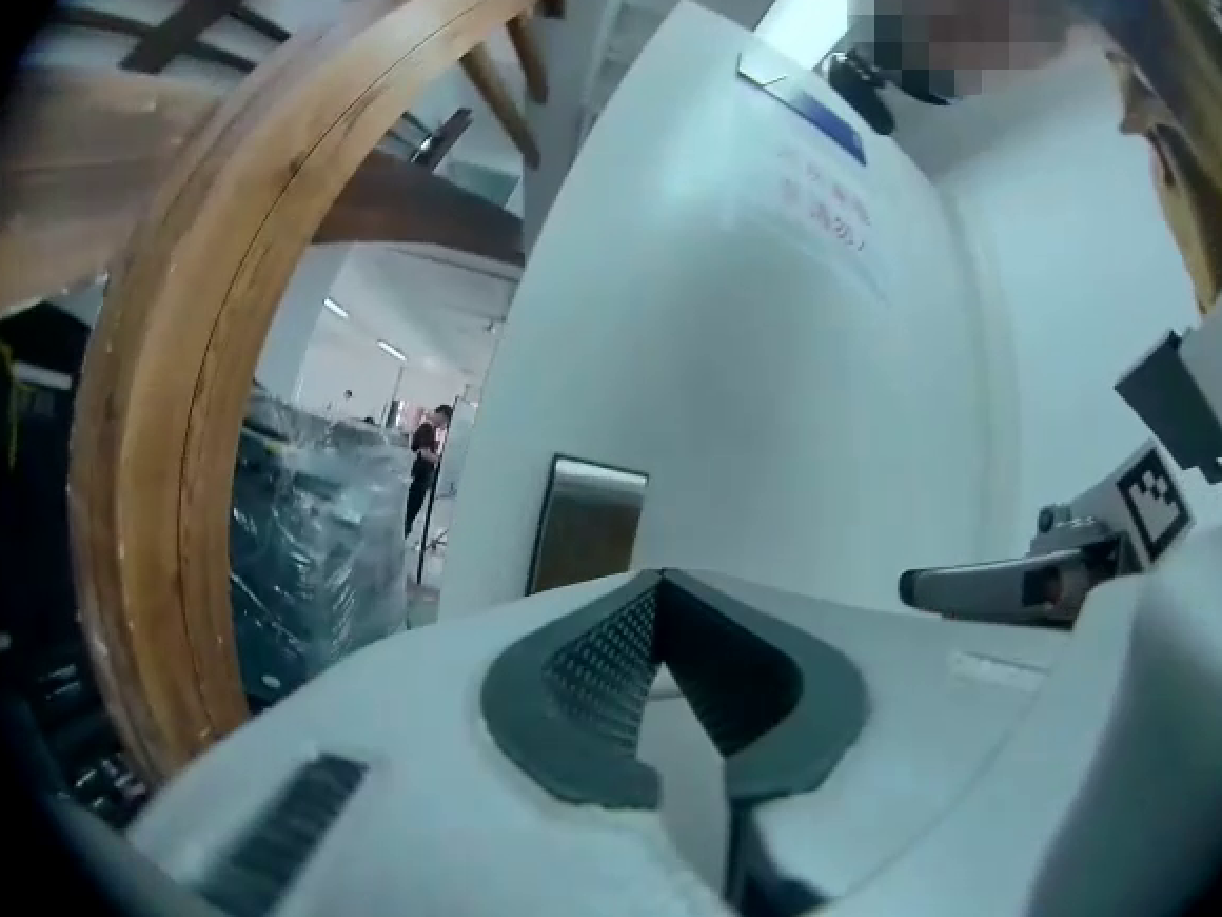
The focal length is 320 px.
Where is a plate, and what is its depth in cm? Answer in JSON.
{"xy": [588, 528], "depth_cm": 20.7}
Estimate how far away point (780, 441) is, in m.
0.273
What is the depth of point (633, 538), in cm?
21.6
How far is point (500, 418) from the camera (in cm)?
20.1
